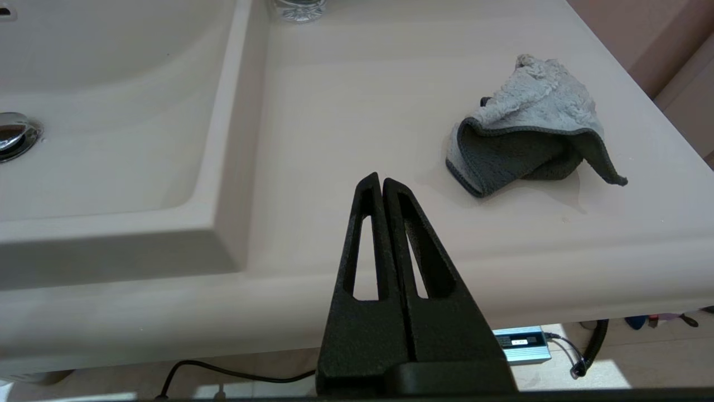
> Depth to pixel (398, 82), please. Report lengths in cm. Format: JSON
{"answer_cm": 34.3}
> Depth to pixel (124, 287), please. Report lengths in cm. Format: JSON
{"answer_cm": 23.2}
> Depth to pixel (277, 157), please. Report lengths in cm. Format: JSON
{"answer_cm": 29.3}
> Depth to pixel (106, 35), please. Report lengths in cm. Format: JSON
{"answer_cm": 40.1}
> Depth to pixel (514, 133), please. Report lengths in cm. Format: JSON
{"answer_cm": 25.4}
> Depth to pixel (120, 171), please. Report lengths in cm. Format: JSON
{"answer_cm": 32.7}
